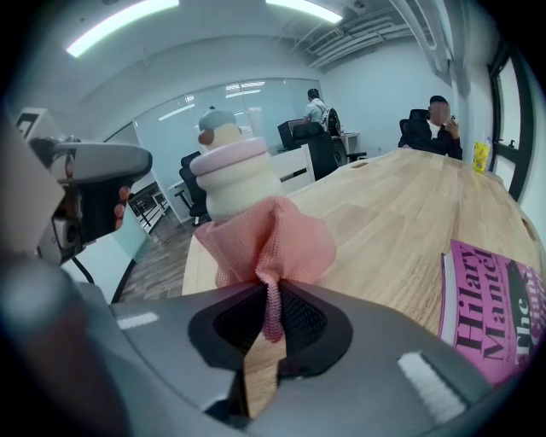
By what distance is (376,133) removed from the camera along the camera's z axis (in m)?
2.16

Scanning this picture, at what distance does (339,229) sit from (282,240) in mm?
148

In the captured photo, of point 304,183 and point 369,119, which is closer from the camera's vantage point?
point 304,183

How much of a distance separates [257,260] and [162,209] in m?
4.87

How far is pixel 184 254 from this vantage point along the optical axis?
1498 mm

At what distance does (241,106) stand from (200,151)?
49.44 inches

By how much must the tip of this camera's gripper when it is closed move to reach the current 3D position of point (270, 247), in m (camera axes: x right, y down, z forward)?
(0.003, -0.027, -0.001)

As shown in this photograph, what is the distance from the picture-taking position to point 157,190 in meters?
3.10

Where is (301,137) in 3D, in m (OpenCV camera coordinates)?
(0.289, -0.864, 1.265)

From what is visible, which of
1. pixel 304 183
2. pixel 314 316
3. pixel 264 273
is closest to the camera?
pixel 314 316

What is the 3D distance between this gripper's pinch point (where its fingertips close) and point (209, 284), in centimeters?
13.2

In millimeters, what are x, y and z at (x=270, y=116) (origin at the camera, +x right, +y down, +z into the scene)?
(-96, -2231, 2437)

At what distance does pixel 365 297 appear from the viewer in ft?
0.36

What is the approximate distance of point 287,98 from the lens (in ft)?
7.87

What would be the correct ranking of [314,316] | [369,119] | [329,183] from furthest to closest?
[369,119], [329,183], [314,316]

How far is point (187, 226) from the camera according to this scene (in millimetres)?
2219

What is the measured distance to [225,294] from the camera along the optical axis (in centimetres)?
7.2

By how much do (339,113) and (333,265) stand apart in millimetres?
4137

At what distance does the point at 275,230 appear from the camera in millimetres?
110

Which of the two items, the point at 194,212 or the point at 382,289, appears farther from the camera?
the point at 194,212

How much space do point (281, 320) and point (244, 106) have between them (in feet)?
10.47

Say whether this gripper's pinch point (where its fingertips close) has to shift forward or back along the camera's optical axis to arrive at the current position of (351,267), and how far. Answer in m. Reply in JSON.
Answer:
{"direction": "forward", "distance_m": 0.040}

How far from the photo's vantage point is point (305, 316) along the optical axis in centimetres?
6.7

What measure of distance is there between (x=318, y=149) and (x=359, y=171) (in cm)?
104.2

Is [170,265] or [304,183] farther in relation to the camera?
[170,265]

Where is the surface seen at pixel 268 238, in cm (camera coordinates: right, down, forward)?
(-0.6, 1.9, 10.8)

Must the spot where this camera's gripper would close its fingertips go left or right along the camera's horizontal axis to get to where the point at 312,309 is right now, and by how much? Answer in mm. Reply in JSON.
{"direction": "right", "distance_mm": 28}
